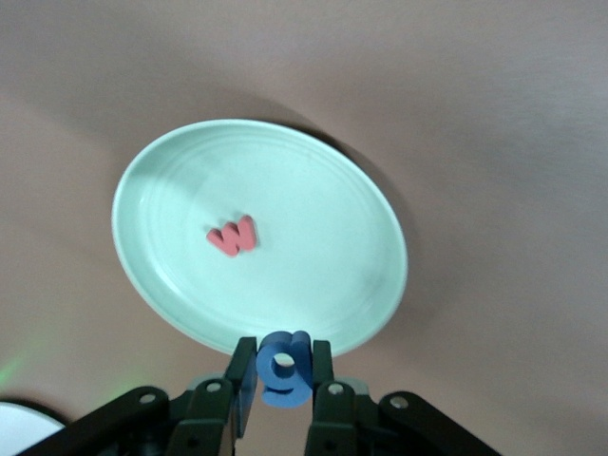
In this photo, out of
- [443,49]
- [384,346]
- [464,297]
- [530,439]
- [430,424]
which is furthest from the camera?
[530,439]

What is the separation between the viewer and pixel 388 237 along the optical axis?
0.763ft

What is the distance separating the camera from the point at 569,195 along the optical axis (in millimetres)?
218

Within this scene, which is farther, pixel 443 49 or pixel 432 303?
pixel 432 303

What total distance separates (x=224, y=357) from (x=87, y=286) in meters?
0.140

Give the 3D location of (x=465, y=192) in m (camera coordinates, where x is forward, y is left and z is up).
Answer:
(0.226, -0.097, 0.025)

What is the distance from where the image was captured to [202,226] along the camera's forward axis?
0.868 feet

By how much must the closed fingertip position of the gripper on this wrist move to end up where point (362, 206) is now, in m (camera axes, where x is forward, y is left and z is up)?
(0.068, -0.045, 0.078)

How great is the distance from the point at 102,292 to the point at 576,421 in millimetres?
444

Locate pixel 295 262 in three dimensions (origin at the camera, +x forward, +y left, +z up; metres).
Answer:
(0.270, 0.008, -0.022)

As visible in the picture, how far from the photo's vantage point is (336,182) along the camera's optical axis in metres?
0.228

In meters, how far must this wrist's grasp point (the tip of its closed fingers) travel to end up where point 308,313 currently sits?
0.131

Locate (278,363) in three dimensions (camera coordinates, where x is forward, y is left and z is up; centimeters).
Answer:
(15.6, 1.2, -5.6)

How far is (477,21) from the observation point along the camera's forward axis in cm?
17.8

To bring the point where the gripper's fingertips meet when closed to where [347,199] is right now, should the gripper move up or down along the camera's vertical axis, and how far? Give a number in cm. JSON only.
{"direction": "up", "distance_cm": 8.3}

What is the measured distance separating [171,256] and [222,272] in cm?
4.0

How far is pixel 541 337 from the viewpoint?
0.282 meters

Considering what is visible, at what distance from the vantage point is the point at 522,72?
18.7 centimetres

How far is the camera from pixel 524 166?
21.3cm

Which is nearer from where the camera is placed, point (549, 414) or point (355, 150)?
point (355, 150)

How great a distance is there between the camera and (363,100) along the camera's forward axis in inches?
8.09

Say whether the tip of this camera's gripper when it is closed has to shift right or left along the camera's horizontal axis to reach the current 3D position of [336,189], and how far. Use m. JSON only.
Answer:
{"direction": "right", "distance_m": 0.029}

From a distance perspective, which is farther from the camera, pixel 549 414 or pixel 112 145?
pixel 549 414

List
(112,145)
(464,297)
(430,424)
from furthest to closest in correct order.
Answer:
(464,297) → (112,145) → (430,424)

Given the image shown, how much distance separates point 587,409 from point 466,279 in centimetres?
19.0

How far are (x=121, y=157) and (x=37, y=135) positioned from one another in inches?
2.34

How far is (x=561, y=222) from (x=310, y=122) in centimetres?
16.9
